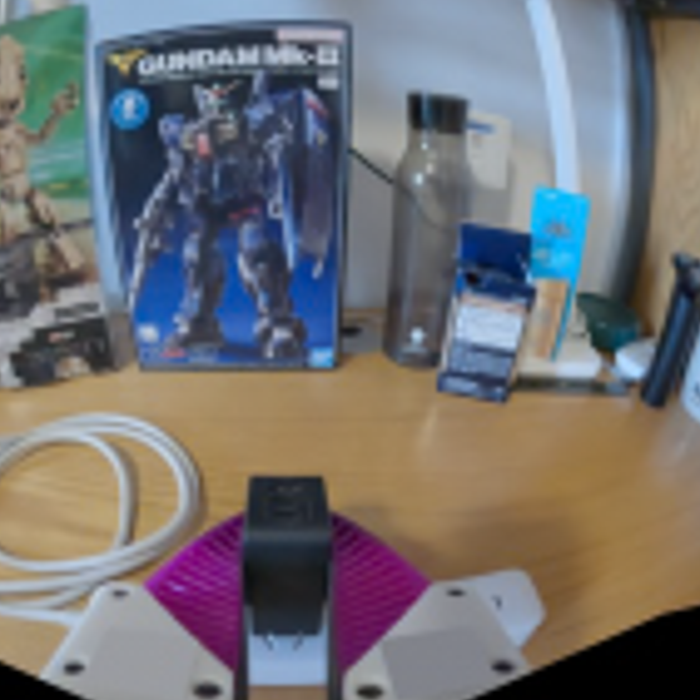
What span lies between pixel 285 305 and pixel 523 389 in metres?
0.24

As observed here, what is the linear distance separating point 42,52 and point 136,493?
1.230ft

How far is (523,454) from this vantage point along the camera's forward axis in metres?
0.32

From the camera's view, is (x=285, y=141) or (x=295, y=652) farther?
(x=285, y=141)

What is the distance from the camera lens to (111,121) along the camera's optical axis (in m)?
0.26

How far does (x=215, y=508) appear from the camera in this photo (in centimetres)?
25.6

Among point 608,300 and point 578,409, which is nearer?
point 578,409

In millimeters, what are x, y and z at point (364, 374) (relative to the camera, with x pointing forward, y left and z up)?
(411, -15, -23)

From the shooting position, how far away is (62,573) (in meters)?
0.18

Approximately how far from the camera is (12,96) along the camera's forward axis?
0.766ft

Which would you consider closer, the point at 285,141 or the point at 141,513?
the point at 141,513

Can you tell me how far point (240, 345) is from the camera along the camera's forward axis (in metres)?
0.38

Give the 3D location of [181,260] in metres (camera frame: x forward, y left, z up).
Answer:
(0.331, 0.136, 0.074)

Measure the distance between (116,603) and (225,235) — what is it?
11.50 inches

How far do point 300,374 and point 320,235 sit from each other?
13.3 cm

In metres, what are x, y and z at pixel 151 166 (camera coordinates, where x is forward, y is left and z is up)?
(0.285, 0.147, 0.142)

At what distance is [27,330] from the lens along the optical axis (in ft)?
1.05

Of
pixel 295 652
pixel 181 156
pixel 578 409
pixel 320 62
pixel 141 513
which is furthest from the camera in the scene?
pixel 578 409

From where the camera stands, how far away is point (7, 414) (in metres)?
0.30

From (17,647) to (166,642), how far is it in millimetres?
179

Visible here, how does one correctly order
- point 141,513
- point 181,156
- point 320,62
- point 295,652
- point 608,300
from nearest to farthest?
point 295,652, point 141,513, point 320,62, point 181,156, point 608,300

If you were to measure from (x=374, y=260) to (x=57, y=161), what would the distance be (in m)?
0.38

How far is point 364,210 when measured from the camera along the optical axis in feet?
1.65
